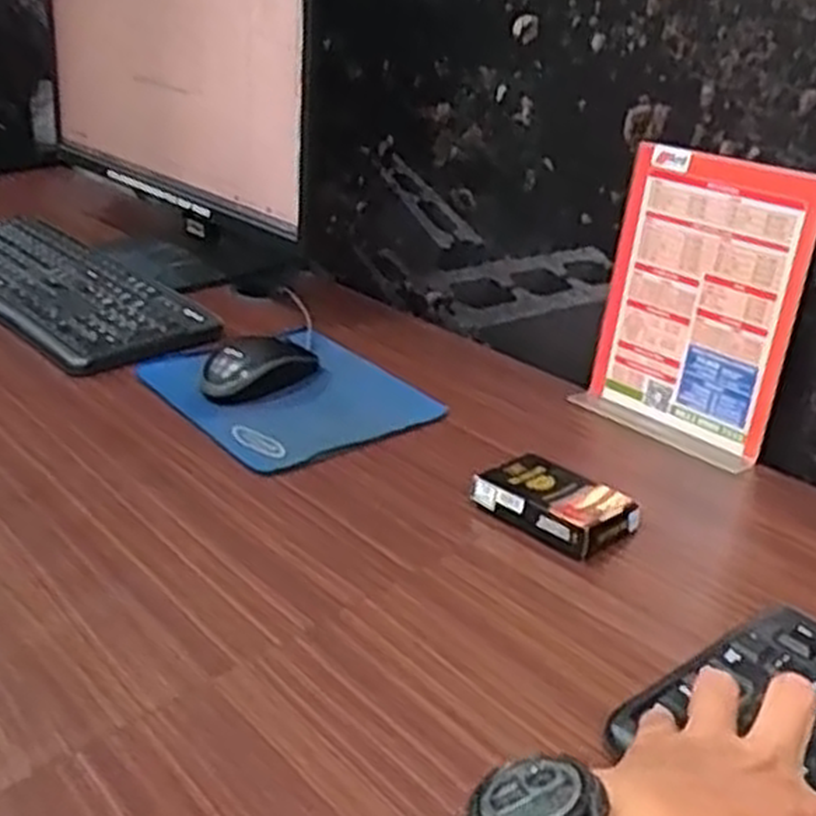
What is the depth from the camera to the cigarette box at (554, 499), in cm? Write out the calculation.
Opposite edges: (478, 473), (625, 538)
Real size parallel to the image plane: about 10.4 cm
Apparent size = sqrt((625 - 478)^2 + (538 - 473)^2) = 161 px
Focal length: about 950 px
Distance = focal length * real size / apparent size = 950 * 10.4 / 161 = 61.4 cm
